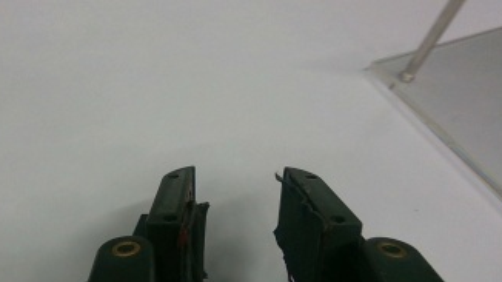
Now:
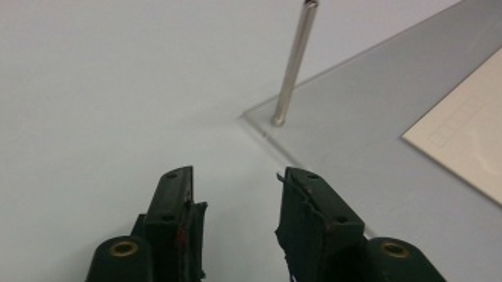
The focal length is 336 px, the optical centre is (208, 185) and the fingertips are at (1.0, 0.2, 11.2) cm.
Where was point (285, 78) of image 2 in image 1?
[426, 37]
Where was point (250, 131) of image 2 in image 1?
[375, 83]
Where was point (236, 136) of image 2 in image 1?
[361, 86]
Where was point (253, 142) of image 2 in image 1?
[378, 94]
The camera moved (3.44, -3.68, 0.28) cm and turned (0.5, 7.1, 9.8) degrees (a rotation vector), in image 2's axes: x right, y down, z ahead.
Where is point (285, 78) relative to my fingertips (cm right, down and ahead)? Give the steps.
Same point in image 1: (426, 37)
Lens distortion: small
Without the rotation = (426, 37) rotated by (-0.5, -7.1, -9.8) degrees = (345, 21)
Disparity in x = 345 - 285 = 60 px
Pixels from centre = 345 - 208 = 137 px
Depth = (focal length * move right - pixels from centre * move ahead) / disparity = (336 * 3.44 - 137 * 0.28) / 60 = (1155.84 - 38.36) / 60 = 1117.48 / 60 = 18.6 cm
Right of the camera = (x - centre x) * depth / focal length = (285 - 208) * 18.6 / 336 = 4.3 cm
Down from the camera = (y - centre y) * depth / focal length = (78 - 185) * 18.6 / 336 = -5.9 cm
Offset = (right, down, depth) - fingertips = (4.3, -5.9, 18.6) - (1.0, 0.2, 11.2) = (3.3, -6.1, 7.4) cm
Is that point where the fingertips would close? no
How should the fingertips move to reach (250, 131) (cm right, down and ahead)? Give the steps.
Same point in image 1: (375, 83)
Lens distortion: small
Without the rotation = (375, 83) rotated by (-0.5, -7.1, -9.8) degrees = (308, 69)
Disparity in y = 69 - 131 = -62 px
Pixels from centre = 69 - 185 = -116 px
Depth = (focal length * move down - pixels from centre * move ahead) / disparity = (336 * (-3.68) - (-116) * 0.28) / (-62) = (-1236.48 - (-32.48)) / (-62) = -1204 / (-62) = 19.4 cm
Right of the camera = (x - centre x) * depth / focal length = (250 - 208) * 19.4 / 336 = 2.4 cm
Down from the camera = (y - centre y) * depth / focal length = (131 - 185) * 19.4 / 336 = -3.1 cm
Offset = (right, down, depth) - fingertips = (2.4, -3.1, 19.4) - (1.0, 0.2, 11.2) = (1.4, -3.3, 8.2) cm
Is that point where the fingertips would close? no
